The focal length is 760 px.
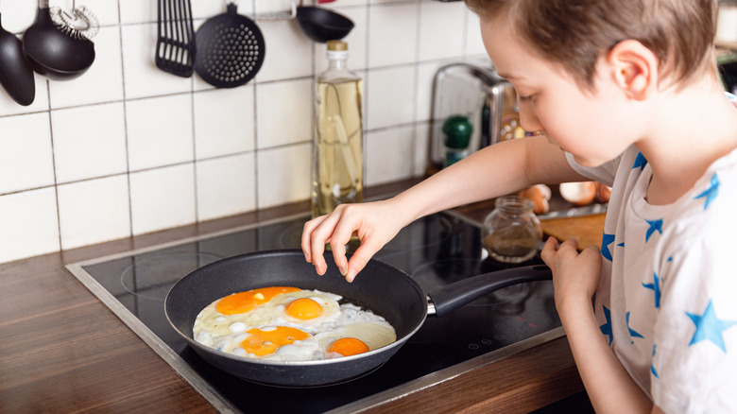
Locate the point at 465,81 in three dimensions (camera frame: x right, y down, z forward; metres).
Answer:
(0.21, -0.27, 1.63)

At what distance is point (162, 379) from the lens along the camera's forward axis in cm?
95

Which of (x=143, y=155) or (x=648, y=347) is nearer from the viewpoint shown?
(x=648, y=347)

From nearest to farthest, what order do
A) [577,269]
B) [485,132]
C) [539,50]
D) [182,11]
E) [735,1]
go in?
[539,50] < [577,269] < [182,11] < [485,132] < [735,1]

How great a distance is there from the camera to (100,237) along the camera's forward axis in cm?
135

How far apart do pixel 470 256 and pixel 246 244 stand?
0.41 meters

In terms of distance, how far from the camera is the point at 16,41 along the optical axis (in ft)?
3.75

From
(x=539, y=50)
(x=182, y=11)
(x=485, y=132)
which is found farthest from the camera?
(x=485, y=132)

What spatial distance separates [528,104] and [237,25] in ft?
2.27

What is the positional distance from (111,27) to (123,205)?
0.31 metres

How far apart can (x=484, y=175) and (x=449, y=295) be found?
22cm

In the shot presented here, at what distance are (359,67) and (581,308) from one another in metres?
0.82

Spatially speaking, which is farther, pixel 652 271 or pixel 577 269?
pixel 577 269

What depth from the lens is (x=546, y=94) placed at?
2.62ft

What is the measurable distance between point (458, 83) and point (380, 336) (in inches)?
29.8

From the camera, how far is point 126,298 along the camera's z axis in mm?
1174

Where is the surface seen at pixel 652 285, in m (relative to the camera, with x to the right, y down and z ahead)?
(0.31, 0.09, 0.82)

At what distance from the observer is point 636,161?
963mm

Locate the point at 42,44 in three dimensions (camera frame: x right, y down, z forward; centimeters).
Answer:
(-49, -25, 115)

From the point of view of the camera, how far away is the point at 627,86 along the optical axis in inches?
30.3

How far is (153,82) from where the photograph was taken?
132 centimetres

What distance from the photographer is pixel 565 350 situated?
1.06 meters

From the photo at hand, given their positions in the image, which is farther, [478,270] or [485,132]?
[485,132]
